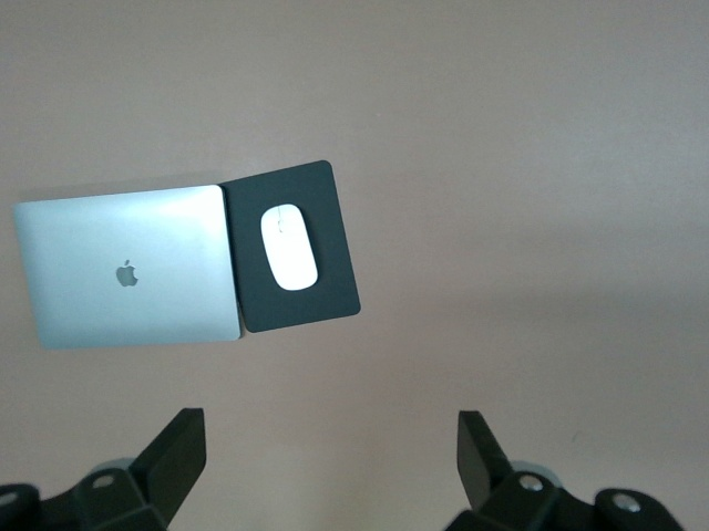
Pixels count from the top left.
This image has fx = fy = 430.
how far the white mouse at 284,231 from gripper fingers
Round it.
0.41 m
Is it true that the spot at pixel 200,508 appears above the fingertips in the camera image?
no
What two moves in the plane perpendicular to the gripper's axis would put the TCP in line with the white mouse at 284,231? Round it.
0.09 m to the left; 0.08 m up
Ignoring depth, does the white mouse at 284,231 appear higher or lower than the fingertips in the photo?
higher
